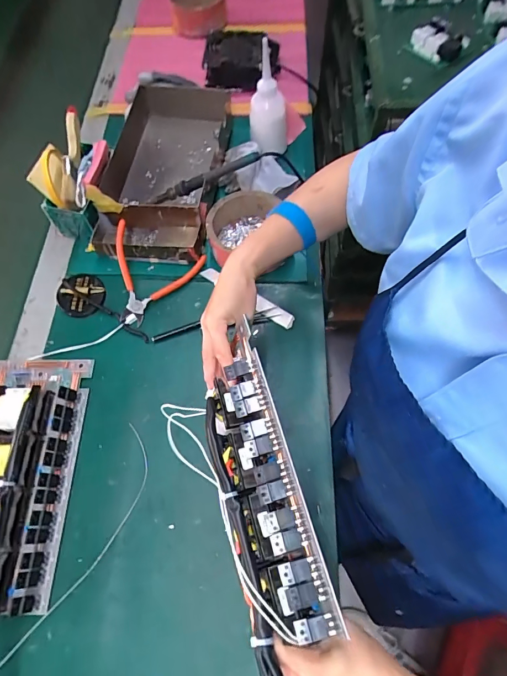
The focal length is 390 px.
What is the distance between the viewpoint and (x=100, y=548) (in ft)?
1.417

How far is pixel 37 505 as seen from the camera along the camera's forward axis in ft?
1.392

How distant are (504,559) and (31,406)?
18.44 inches

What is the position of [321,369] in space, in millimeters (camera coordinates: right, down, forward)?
(92, 43, 525)

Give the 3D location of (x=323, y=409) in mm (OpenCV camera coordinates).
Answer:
(89, 91, 493)

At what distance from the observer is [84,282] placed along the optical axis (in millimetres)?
570

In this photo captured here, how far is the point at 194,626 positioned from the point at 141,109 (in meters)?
0.802

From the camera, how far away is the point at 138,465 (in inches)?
18.61

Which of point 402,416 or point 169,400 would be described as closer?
point 402,416

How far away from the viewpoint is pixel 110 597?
1.363ft

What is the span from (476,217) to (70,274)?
559 millimetres

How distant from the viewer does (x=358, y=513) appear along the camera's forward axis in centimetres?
44.5

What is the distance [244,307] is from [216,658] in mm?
363

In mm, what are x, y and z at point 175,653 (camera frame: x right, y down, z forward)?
(-80, 322, 394)

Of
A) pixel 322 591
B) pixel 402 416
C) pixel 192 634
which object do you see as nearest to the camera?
pixel 402 416

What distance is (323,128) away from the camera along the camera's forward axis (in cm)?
104.4

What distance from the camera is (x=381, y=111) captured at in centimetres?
63.0

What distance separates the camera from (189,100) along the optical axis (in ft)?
2.327

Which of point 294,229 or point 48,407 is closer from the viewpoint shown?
point 294,229

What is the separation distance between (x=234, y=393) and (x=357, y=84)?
2.619 ft

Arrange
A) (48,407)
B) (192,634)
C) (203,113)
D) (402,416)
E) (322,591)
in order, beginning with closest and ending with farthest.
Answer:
(402,416), (322,591), (192,634), (48,407), (203,113)

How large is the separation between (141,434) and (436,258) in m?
0.391

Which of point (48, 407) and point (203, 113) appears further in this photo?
point (203, 113)
